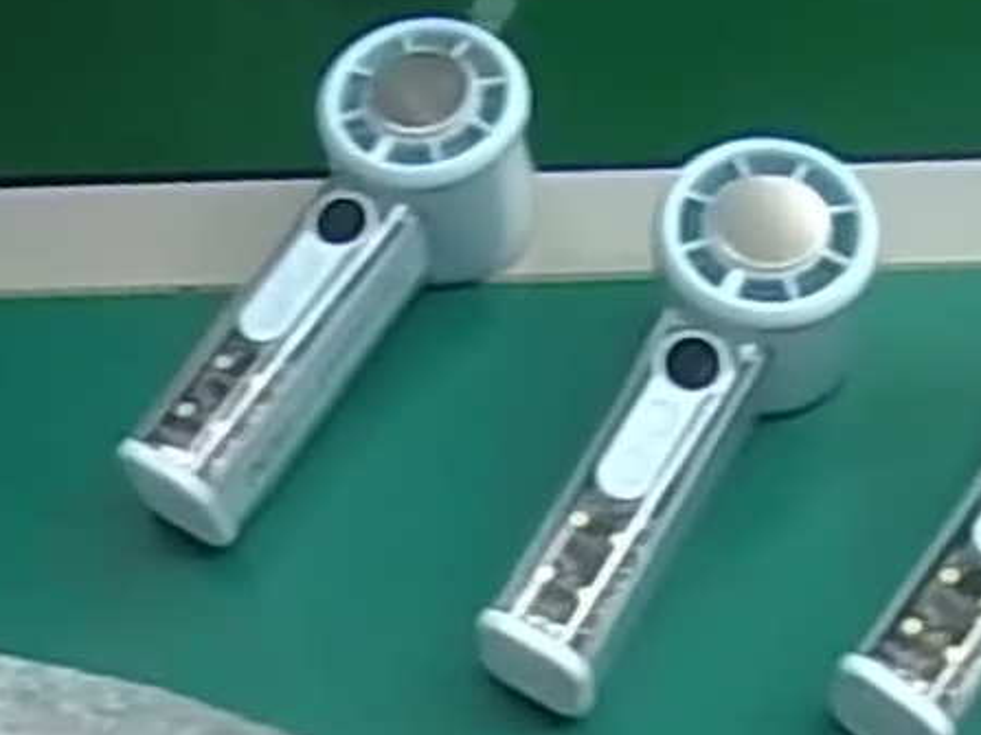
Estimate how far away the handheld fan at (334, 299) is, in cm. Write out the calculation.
Edge pixels: (494, 36), (208, 546)
Real span ≈ 16.4 cm
Span in pixels = √((494 − 208)² + (546 − 36)²) = 585 px
Focal length ≈ 1670 px
Distance from the camera = focal length × real span / span in pixels = 1670 × 16.4 / 585 = 46.8 cm
